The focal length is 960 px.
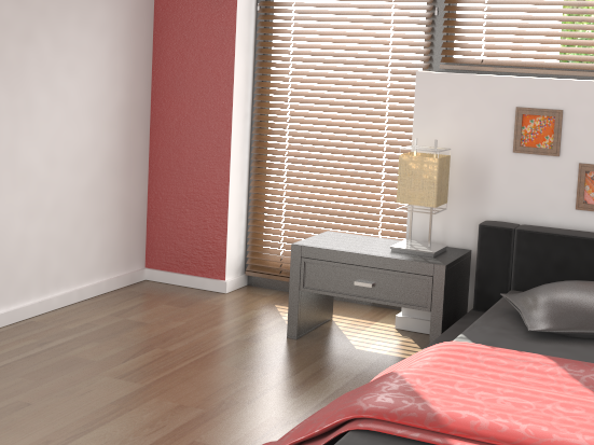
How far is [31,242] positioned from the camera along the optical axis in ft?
14.3

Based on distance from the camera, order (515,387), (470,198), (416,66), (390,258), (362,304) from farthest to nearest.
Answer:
(362,304) → (416,66) → (470,198) → (390,258) → (515,387)

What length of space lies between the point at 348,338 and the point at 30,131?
169 cm

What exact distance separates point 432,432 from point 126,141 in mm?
2942

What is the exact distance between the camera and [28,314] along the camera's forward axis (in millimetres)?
4371

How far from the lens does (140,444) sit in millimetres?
3073

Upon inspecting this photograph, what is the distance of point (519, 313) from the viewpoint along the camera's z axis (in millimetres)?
3675

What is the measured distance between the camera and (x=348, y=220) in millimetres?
4868

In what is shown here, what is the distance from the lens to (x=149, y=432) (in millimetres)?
3168

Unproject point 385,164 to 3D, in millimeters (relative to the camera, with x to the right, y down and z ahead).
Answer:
(438, -289, 4729)

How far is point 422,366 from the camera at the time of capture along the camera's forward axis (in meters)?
2.91

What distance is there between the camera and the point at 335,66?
15.7 feet

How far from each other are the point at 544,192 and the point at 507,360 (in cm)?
136

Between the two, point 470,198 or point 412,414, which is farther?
point 470,198

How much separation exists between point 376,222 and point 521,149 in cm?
93

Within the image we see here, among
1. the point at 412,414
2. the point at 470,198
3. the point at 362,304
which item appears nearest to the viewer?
the point at 412,414

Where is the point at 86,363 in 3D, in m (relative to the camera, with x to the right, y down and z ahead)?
(-0.82, 0.55, 3.81)

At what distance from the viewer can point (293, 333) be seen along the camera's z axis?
4261 mm

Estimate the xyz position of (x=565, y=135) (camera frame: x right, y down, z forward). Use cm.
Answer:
(115, -37, 407)

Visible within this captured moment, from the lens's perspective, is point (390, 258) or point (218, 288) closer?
point (390, 258)

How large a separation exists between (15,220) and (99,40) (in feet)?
3.24

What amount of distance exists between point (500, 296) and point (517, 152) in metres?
0.63

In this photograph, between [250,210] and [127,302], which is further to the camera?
[250,210]
